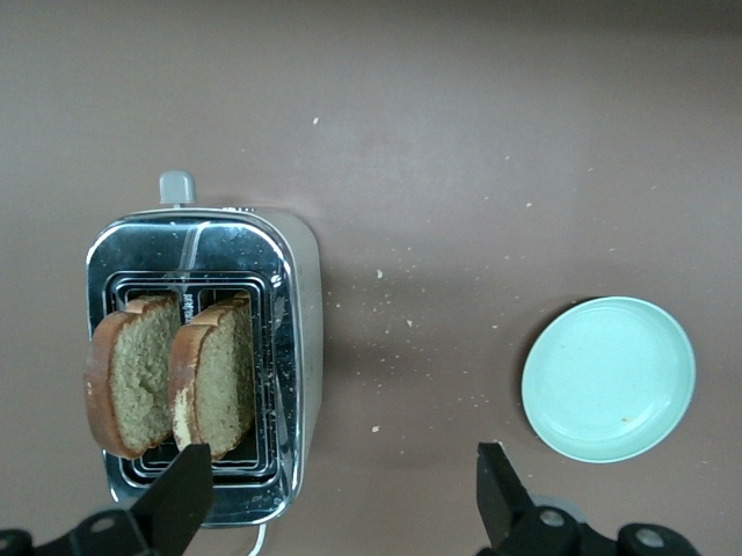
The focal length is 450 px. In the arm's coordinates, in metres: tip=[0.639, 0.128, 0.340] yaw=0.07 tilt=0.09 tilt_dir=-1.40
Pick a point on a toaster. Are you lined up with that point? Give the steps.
Toaster: pixel (204, 255)
Going straight down, the gripper lands at: (362, 283)
Error right in the picture ≈ -0.105 m
Error up in the picture ≈ 0.056 m
Picture right, in the arm's axes = (cos(yaw), sin(yaw)) = (cos(0.07), sin(0.07)) = (0.998, 0.070)
Picture up, in the arm's axes = (-sin(yaw), cos(yaw)) = (-0.070, 0.998)
Move = error right × picture right + error up × picture up = -0.105 × (0.998, 0.070) + 0.056 × (-0.070, 0.998) = (-0.109, 0.049) m
Target = tip + move = (0.639, 0.128) + (-0.109, 0.049) = (0.530, 0.177) m
Length of the move = √((-0.109)² + 0.049²) = 0.120 m
Lined up (within 0.02 m)? 0.120 ≥ 0.02, so no
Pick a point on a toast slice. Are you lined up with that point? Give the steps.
Toast slice: pixel (130, 422)
Going straight down, the gripper lands at: (362, 283)
Error right in the picture ≈ -0.151 m
Error up in the picture ≈ -0.051 m
Picture right, in the arm's axes = (cos(yaw), sin(yaw)) = (cos(0.07), sin(0.07)) = (0.998, 0.070)
Picture up, in the arm's axes = (-sin(yaw), cos(yaw)) = (-0.070, 0.998)
Move = error right × picture right + error up × picture up = -0.151 × (0.998, 0.070) + (-0.051) × (-0.070, 0.998) = (-0.147, -0.061) m
Target = tip + move = (0.639, 0.128) + (-0.147, -0.061) = (0.492, 0.067) m
Length of the move = √((-0.147)² + (-0.061)²) = 0.159 m
Lined up (within 0.02 m)? 0.159 ≥ 0.02, so no
